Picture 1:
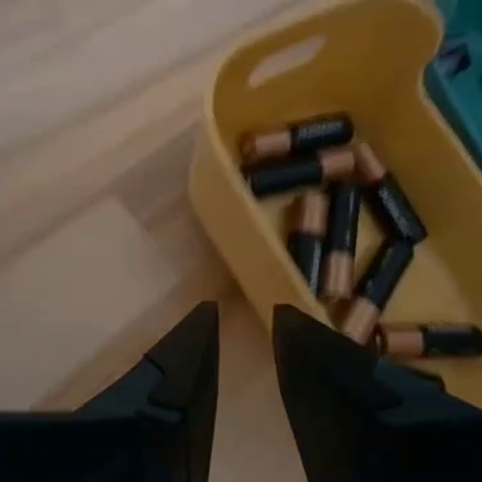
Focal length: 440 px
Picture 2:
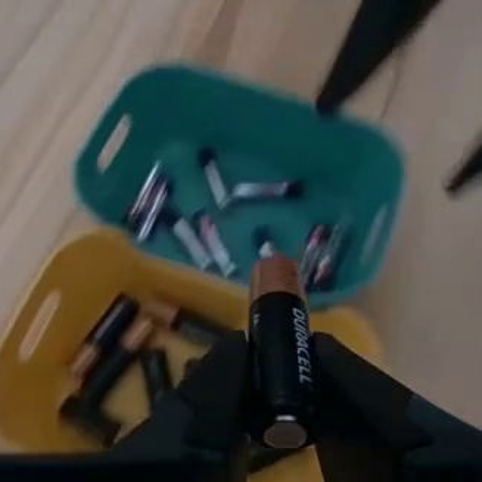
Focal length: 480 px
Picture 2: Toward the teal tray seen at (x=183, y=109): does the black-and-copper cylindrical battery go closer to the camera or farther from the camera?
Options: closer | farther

farther

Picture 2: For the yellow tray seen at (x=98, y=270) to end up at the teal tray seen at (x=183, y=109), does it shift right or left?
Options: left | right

right

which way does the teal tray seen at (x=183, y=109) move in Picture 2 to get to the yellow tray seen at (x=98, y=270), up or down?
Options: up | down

down

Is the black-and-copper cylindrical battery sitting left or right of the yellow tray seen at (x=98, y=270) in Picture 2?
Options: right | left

right

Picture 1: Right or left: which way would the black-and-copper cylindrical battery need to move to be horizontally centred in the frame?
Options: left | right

left

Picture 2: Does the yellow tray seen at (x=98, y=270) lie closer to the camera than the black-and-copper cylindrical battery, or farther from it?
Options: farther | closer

farther

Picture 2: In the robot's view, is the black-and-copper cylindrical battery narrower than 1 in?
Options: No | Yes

Yes

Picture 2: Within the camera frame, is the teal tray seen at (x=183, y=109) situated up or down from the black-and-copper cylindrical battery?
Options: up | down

up

